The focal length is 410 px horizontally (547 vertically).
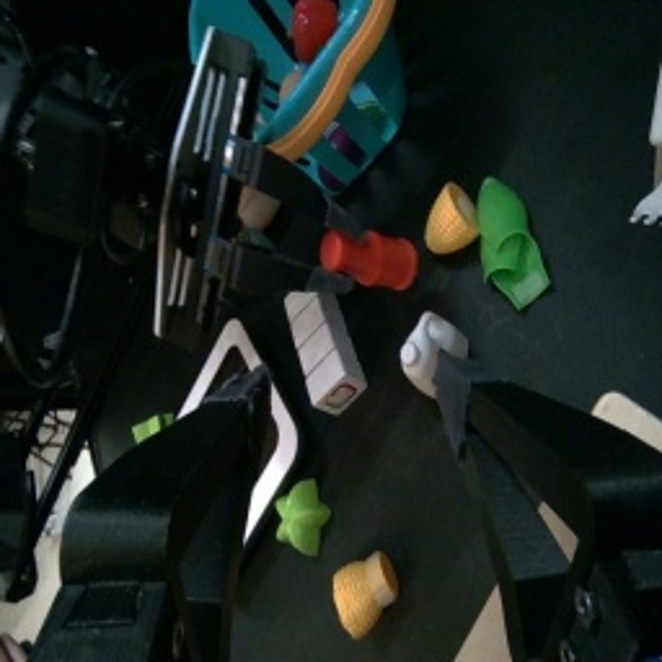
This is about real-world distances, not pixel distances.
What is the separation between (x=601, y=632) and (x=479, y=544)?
0.651ft

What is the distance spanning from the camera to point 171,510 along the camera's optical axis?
0.234ft

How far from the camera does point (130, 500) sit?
0.073 meters

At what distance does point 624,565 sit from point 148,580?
0.082m

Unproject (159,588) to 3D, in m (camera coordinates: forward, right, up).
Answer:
(0.069, -0.030, -0.033)

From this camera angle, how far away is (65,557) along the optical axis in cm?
6.9

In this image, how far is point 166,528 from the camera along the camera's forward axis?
0.070 meters

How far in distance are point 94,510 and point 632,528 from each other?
3.74 inches

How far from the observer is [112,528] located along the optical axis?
0.070 m

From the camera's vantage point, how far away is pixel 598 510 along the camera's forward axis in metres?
0.070

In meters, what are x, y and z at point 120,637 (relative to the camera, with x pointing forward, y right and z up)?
(0.064, -0.034, -0.037)

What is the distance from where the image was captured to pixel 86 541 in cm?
7.0

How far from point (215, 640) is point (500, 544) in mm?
74

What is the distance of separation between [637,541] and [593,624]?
0.044ft

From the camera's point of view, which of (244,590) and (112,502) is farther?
(244,590)

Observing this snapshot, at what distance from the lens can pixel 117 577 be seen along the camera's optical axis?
0.070m

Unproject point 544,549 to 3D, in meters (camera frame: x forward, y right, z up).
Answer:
(0.104, 0.055, -0.043)

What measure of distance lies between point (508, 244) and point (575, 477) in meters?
0.216

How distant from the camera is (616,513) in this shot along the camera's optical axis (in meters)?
0.070
